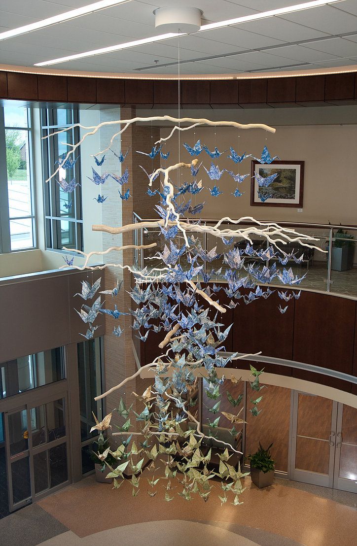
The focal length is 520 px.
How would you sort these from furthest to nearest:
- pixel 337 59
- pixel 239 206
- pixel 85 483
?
pixel 239 206, pixel 85 483, pixel 337 59

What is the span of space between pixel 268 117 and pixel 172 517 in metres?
6.88

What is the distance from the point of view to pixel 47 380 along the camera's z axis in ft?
30.0

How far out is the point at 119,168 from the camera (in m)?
8.77

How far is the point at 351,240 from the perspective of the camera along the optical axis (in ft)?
25.1

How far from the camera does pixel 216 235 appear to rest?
3.45 metres

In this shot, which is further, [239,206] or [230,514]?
[239,206]

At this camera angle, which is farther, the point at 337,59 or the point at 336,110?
the point at 336,110

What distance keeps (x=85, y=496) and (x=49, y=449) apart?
3.44 ft

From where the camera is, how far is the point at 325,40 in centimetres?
502

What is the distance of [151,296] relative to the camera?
143 inches

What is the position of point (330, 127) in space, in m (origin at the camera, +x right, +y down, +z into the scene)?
(2.99, -2.87, 10.21)

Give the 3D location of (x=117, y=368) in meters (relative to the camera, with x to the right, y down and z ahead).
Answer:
(-1.13, 1.78, 9.61)

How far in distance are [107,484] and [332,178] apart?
24.0 ft

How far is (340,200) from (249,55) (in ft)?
17.0

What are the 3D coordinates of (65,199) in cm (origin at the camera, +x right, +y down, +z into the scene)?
(-242, -156, 1105)

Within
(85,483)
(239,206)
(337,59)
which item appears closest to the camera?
(337,59)

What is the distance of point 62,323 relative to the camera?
8.87 meters

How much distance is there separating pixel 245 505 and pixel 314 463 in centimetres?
175

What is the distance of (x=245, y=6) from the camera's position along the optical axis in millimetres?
4016

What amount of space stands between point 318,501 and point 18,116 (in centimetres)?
964

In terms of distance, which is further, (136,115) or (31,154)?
(31,154)

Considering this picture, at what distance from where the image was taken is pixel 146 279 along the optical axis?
381 centimetres
